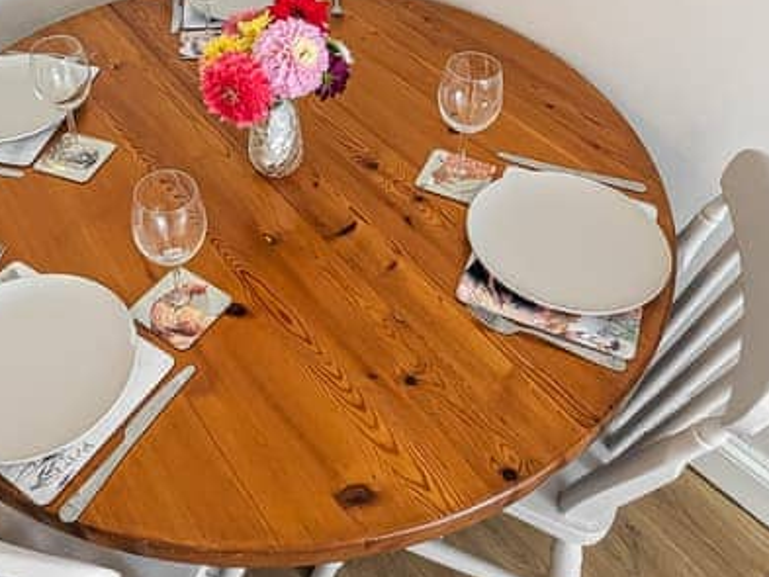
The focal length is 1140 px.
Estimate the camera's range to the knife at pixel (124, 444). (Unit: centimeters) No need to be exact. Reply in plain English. Seen from the camera, the knife at pixel (124, 444) lies at a depth of 121 centimeters.
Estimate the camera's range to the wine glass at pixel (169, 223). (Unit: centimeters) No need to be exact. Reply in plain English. Seen from the camera, the wine glass at pixel (169, 223) lies at a depth of 128 centimeters.
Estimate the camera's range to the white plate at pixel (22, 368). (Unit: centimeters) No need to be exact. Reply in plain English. Seen from the camera, the white plate at pixel (22, 368) lies at a depth of 127 centimeters.
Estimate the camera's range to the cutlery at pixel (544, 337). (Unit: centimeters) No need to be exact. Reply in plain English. Seen from the camera, the cutlery at pixel (544, 337) lies at a depth of 128 centimeters.
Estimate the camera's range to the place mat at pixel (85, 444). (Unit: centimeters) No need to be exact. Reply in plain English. Seen from the camera, the place mat at pixel (85, 444) lies at a depth of 121 centimeters.
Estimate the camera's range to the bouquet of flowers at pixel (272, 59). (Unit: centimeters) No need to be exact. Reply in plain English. Seen from the camera, the bouquet of flowers at pixel (272, 59) lies at a depth of 133 centimeters.
